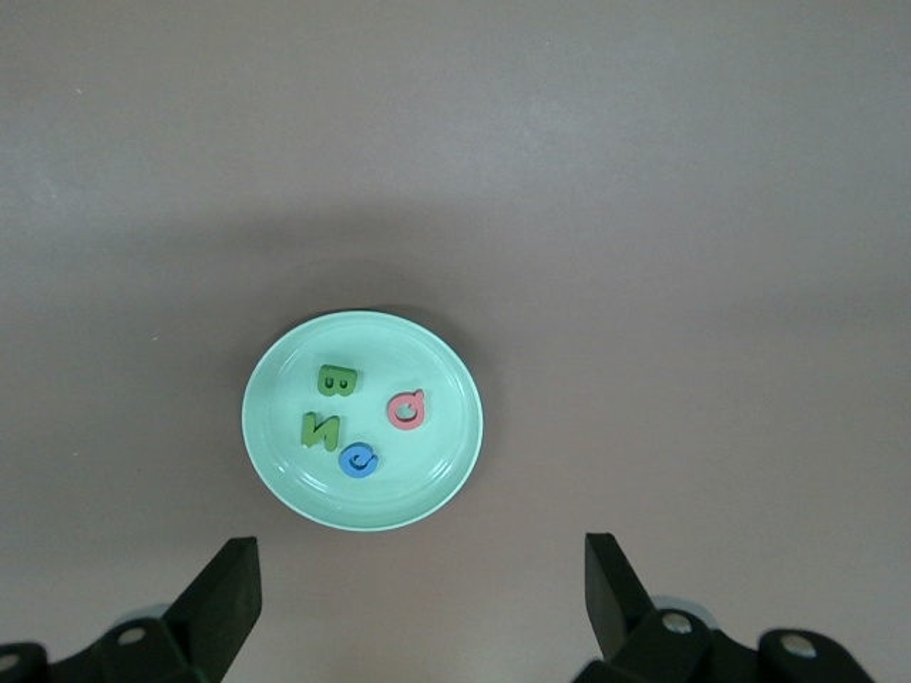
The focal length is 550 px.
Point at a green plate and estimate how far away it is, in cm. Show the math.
Position in the image: (390, 473)
Edge pixels: (242, 421), (481, 421)
Size in the image = 481 - 242 = 239 px
Actual size: about 19.7 cm
Distance from the camera = focal length * actual size / size in the image = 550 * 19.7 / 239 = 45.3 cm
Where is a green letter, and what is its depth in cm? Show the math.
Position in the image: (315, 433)
Edge pixels: (302, 429), (337, 433)
Size in the image = sqrt((337 - 302)^2 + (433 - 429)^2) = 35 px
Actual size: about 3.0 cm
Distance from the camera = focal length * actual size / size in the image = 550 * 3.0 / 35 = 47.1 cm
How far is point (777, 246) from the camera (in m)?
0.452
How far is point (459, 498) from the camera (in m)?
0.505
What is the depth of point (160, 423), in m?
0.473
